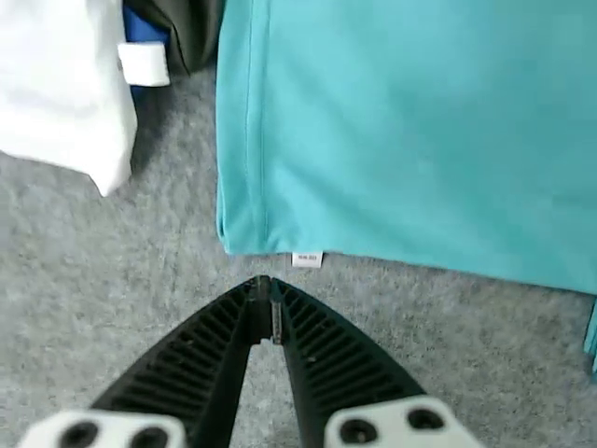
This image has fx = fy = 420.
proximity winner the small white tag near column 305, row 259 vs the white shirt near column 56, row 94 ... white shirt
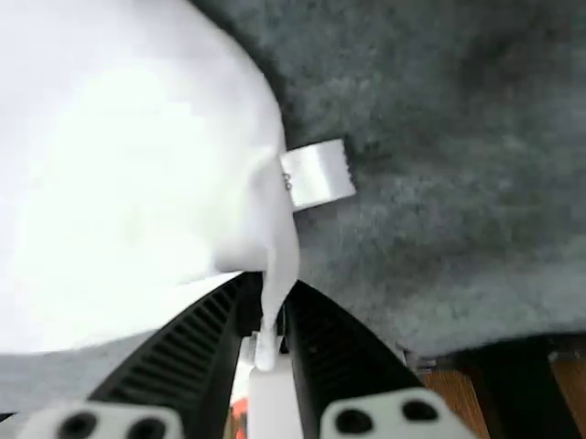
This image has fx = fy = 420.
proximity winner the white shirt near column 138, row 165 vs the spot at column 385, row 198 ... white shirt near column 138, row 165
